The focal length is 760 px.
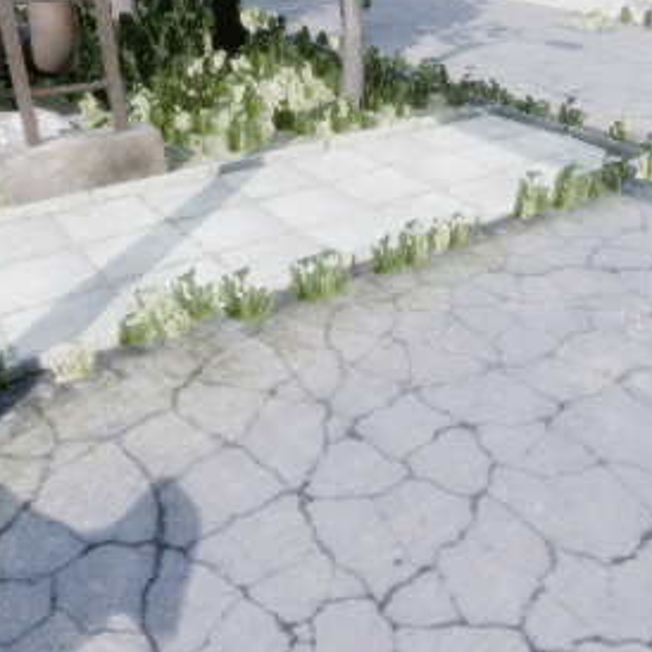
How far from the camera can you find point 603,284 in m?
7.01

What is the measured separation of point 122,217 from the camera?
28.8ft

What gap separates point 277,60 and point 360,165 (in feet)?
20.7

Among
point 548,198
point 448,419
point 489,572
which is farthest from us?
point 548,198

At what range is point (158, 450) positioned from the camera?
17.8ft

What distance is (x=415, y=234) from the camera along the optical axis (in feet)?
24.3

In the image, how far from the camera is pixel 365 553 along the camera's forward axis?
4.54 meters

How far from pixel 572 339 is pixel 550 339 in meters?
0.18

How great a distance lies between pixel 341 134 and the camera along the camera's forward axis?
438 inches

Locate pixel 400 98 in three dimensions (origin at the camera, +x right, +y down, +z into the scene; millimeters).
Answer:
(1264, -3761, 12170)

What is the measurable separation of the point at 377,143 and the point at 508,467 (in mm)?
6717

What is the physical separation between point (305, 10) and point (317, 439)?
1775 cm

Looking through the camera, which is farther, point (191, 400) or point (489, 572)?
point (191, 400)

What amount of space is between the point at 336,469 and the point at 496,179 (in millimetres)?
5517

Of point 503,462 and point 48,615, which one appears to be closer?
point 48,615

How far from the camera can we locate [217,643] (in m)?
4.14

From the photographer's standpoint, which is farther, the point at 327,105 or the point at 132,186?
the point at 327,105

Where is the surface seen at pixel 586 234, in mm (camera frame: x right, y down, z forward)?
(2863, -1010, 7952)

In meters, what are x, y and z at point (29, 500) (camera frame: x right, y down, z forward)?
(-1.77, 1.04, 5.10)

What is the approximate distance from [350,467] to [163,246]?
12.8 ft

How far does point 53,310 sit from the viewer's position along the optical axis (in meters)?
7.08

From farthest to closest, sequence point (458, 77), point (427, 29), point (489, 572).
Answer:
point (427, 29) → point (458, 77) → point (489, 572)

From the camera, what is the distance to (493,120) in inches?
456
